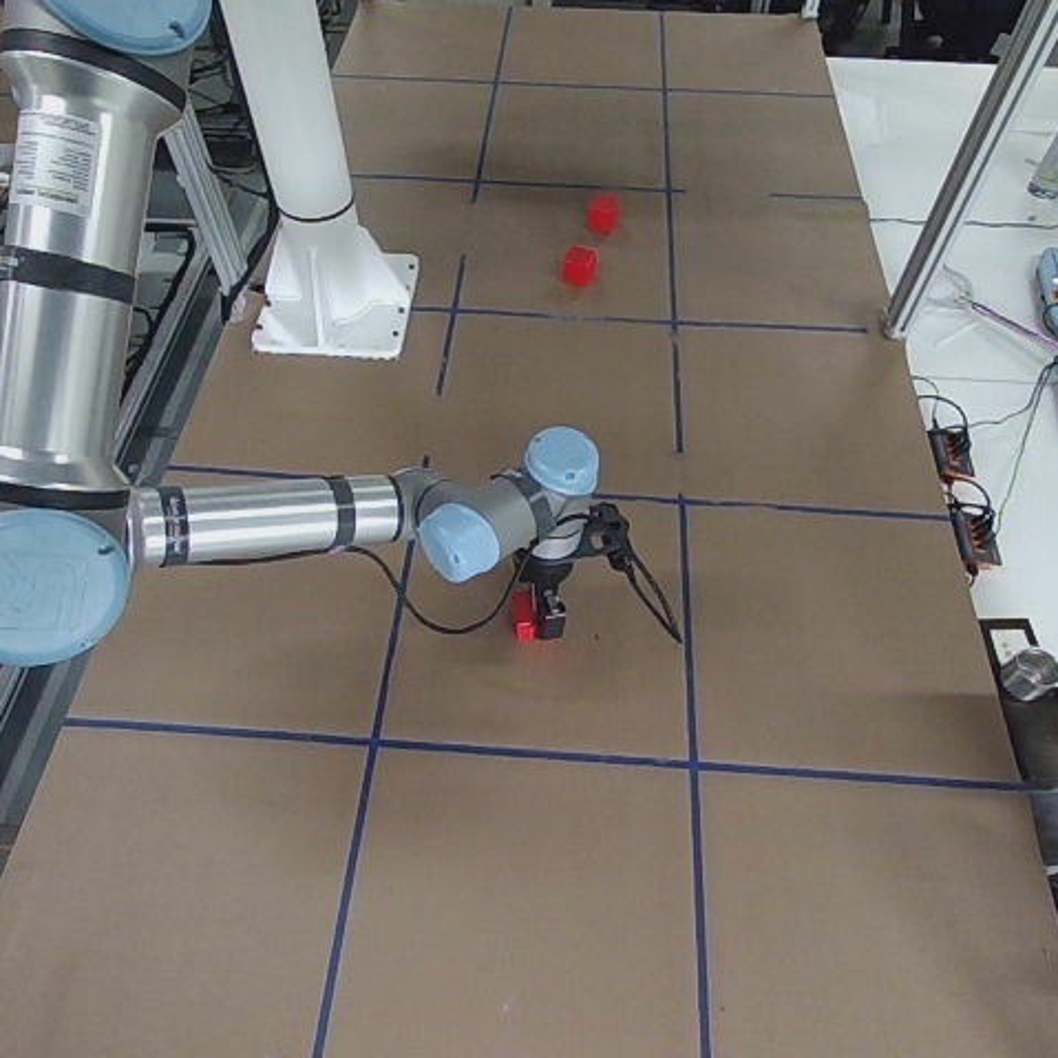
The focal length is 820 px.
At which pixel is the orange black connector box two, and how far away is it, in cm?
(972, 522), 129.7 cm
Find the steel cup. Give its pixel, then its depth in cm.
(1030, 674), 108.5 cm
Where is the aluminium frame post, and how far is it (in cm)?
(1037, 34), 102.0 cm
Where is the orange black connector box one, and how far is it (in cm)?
(950, 445), 138.7 cm
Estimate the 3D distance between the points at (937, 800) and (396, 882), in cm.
64.9
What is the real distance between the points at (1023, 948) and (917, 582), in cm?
46.2
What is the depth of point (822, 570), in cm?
116.9
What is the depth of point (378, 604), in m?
1.139
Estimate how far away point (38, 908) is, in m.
0.914
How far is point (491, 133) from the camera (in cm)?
180.9
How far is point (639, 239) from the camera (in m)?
1.602
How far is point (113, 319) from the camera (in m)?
0.577
